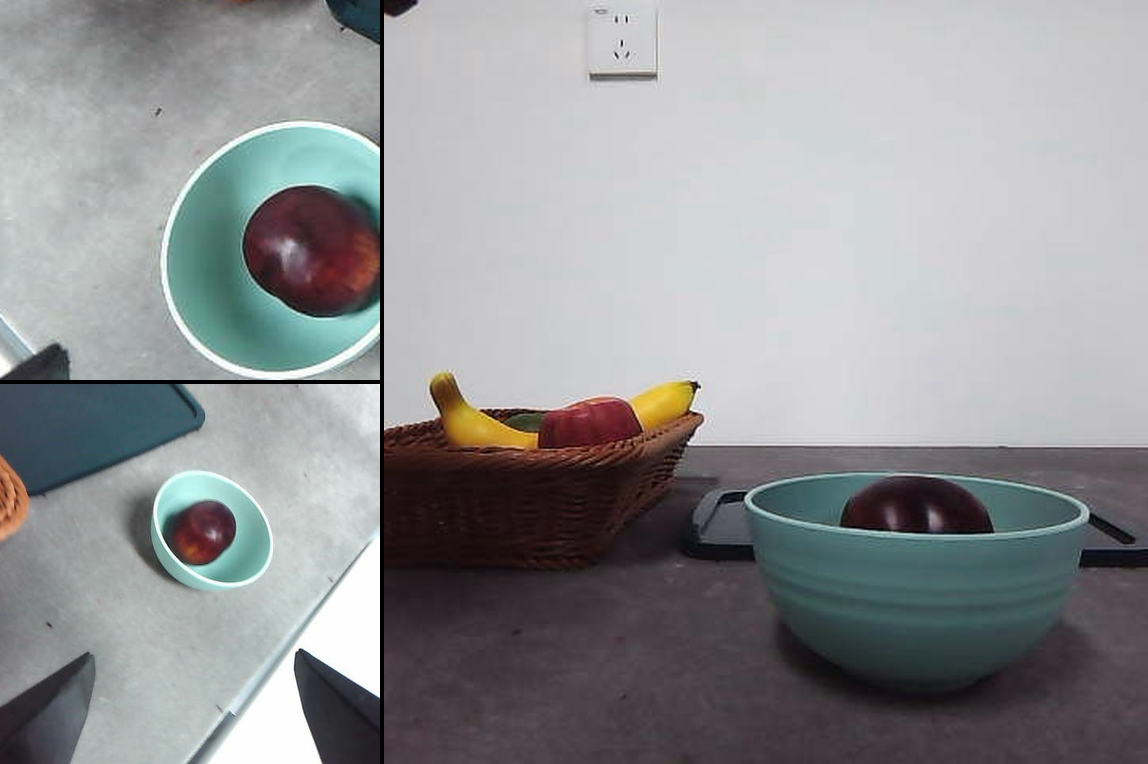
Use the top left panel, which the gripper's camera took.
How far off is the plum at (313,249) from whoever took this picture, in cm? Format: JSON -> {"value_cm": 31.1}
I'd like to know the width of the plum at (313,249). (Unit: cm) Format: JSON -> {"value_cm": 6.5}
